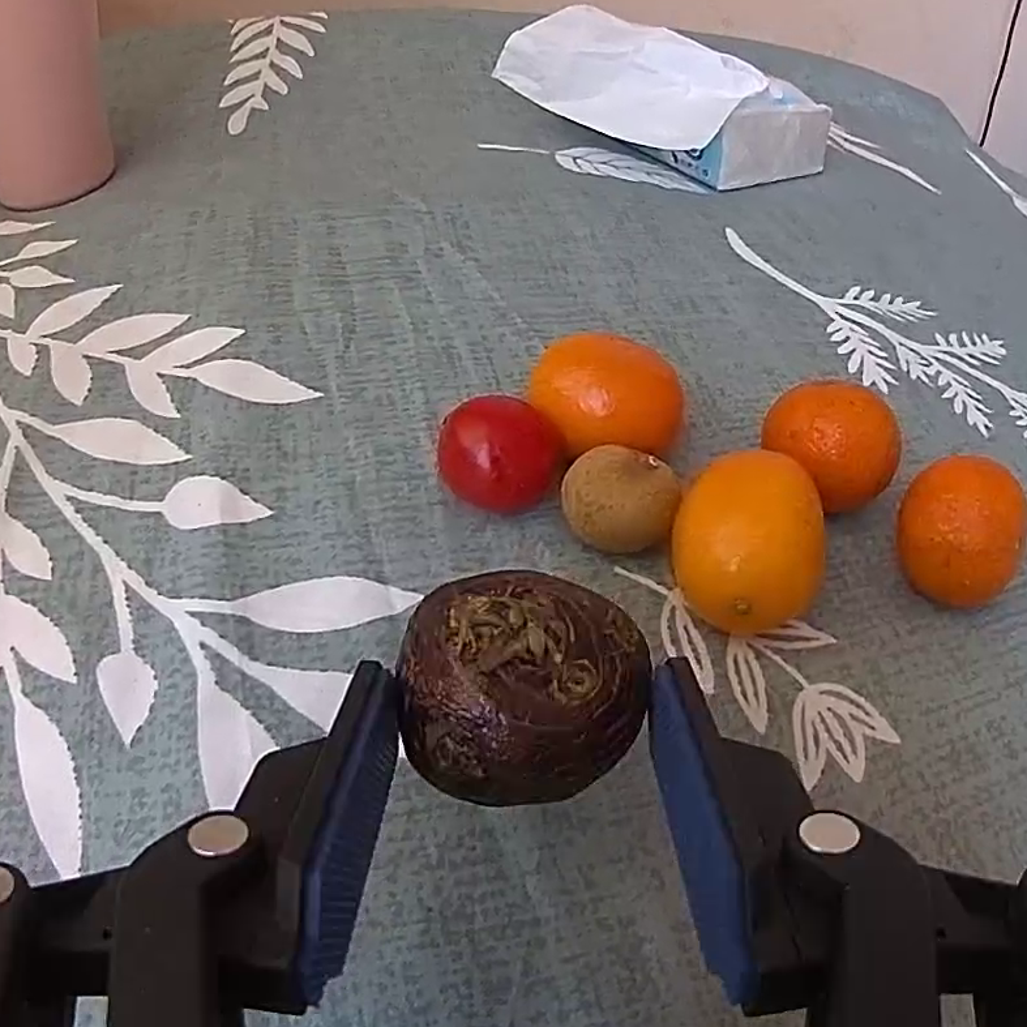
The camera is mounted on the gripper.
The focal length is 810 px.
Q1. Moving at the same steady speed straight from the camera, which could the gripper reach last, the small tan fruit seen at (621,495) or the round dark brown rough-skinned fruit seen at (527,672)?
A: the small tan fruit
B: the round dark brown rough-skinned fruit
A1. A

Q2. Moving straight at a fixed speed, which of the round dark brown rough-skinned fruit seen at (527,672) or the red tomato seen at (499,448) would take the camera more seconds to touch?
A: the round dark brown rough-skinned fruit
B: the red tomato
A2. B

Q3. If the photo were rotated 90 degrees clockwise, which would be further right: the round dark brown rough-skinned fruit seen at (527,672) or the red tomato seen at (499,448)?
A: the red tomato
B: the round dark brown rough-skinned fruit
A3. A

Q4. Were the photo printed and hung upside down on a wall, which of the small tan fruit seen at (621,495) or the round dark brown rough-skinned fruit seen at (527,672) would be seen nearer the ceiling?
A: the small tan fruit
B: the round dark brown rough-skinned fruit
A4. B

